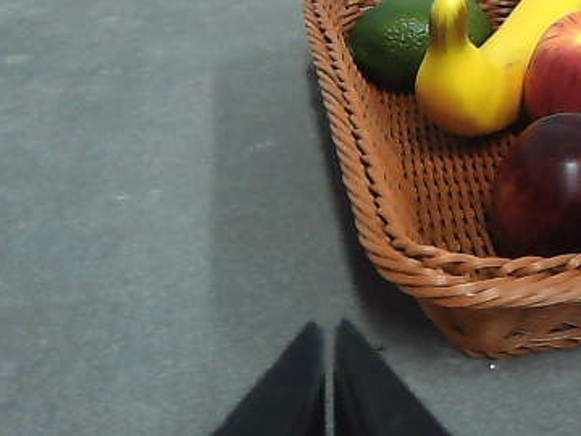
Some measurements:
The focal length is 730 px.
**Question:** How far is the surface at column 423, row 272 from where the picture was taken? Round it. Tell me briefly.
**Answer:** Looks like 0.22 m.

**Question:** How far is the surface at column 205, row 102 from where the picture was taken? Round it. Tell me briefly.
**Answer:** Looks like 0.46 m.

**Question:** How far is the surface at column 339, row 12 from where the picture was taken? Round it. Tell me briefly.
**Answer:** Looks like 0.44 m.

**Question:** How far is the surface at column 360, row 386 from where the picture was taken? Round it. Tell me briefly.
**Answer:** Looks like 0.10 m.

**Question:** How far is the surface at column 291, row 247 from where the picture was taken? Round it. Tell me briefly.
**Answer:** Looks like 0.34 m.

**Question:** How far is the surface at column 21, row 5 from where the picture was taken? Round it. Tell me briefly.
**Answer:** Looks like 0.62 m.

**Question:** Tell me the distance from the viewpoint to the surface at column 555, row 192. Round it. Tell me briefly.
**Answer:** The camera is 0.26 m from the surface at column 555, row 192.

